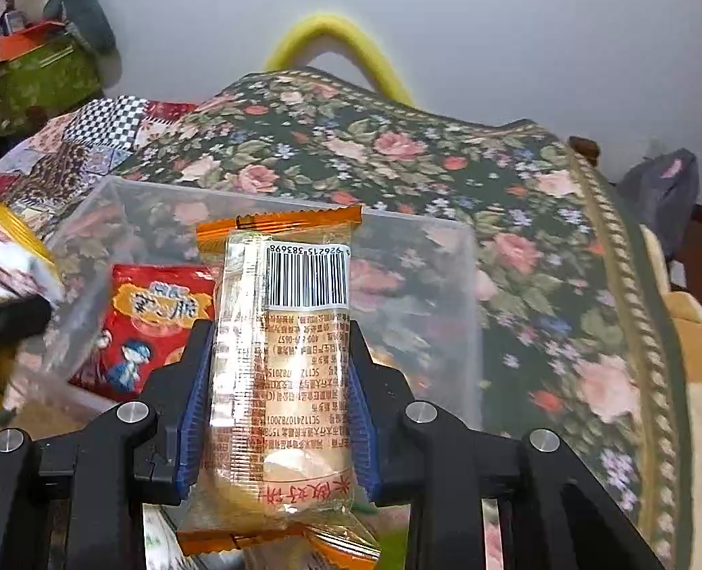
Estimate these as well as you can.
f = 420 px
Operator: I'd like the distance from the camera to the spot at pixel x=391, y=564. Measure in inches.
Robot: 6.3
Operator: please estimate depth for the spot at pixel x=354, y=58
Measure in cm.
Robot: 123.4
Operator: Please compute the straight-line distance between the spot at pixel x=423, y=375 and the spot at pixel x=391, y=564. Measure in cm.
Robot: 12.4
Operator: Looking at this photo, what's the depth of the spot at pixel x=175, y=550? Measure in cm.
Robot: 14.8
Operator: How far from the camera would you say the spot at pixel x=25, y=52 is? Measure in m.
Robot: 0.953
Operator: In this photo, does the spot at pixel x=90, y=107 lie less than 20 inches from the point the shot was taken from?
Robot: No.
